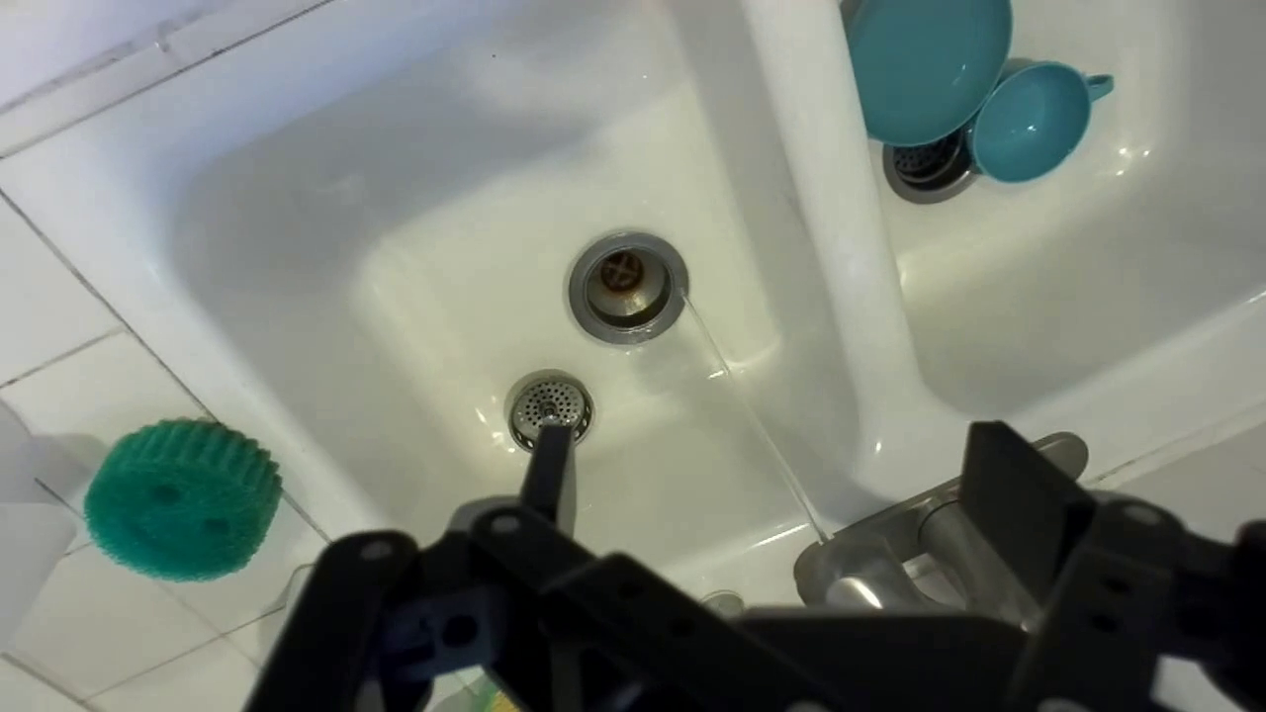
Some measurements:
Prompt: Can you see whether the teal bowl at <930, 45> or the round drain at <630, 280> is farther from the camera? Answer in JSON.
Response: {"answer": "round drain"}

